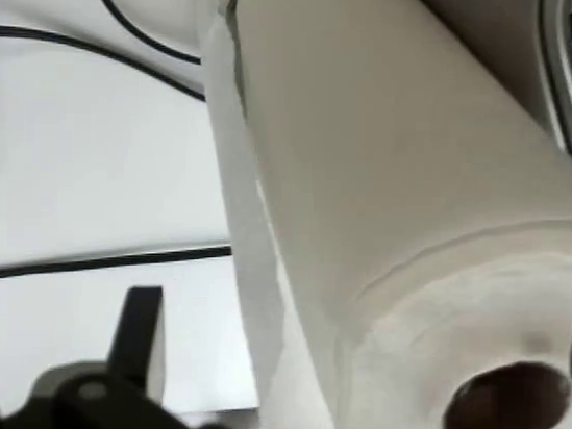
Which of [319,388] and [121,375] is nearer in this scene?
[121,375]

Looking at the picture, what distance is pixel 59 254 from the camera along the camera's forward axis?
56.5 cm

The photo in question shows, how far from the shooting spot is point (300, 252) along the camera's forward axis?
0.26 m

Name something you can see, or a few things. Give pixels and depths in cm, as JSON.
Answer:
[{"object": "thin loose sheet", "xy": [252, 243], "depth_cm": 31.1}]

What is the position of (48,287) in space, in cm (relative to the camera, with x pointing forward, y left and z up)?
(58.5, 18.6, -5.8)

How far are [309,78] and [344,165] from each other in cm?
6.8

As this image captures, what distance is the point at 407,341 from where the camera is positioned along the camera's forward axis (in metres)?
0.22

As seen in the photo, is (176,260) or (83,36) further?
(176,260)

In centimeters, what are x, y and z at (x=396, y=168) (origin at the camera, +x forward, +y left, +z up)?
(24.8, -3.5, 1.5)

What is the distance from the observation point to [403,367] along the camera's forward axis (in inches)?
8.92

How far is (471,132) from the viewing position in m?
0.25

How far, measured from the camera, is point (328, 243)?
0.804 feet

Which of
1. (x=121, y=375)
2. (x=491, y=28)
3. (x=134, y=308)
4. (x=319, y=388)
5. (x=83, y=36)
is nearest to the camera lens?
(x=121, y=375)

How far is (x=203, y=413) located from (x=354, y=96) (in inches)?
18.85

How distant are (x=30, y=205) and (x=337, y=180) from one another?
1.111 feet

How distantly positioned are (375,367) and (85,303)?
1.370ft

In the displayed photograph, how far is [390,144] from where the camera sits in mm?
259

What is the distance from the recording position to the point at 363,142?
0.877 feet
